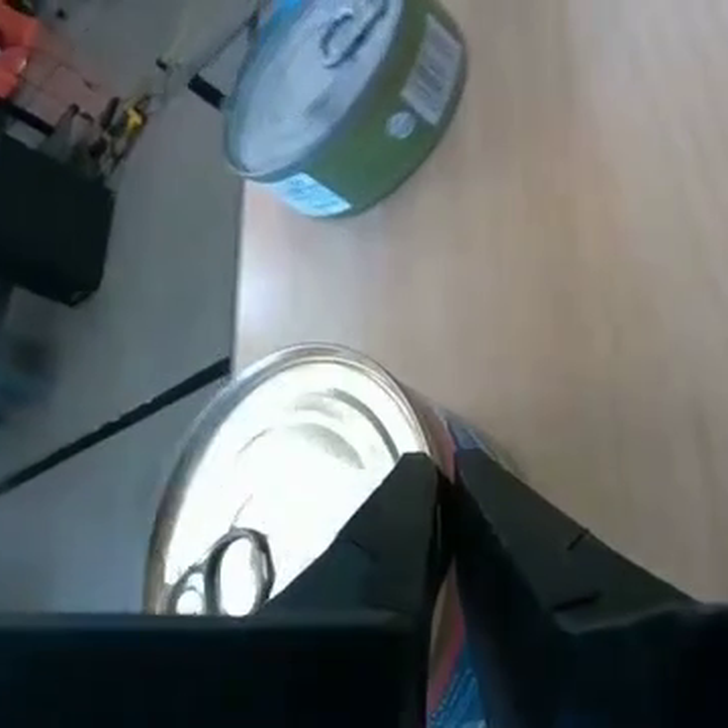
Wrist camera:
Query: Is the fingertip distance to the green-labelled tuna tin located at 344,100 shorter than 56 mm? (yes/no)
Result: no
